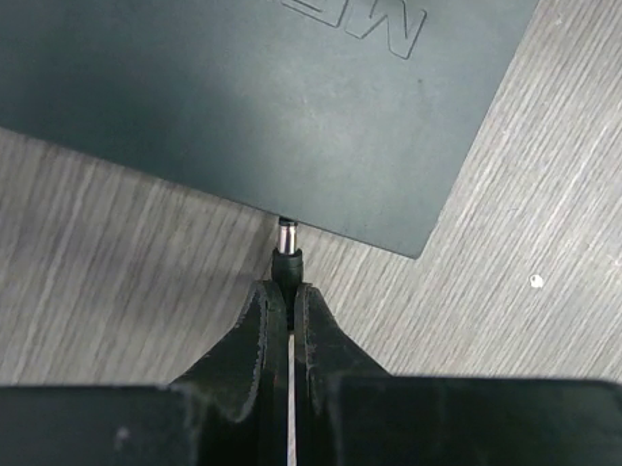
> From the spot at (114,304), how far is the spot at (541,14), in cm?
14.5
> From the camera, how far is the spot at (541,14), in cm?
14.9
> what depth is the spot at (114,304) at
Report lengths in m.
0.150
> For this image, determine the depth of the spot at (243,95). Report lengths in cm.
11.3
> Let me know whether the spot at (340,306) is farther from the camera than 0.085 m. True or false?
true
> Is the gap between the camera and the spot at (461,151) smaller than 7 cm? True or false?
false
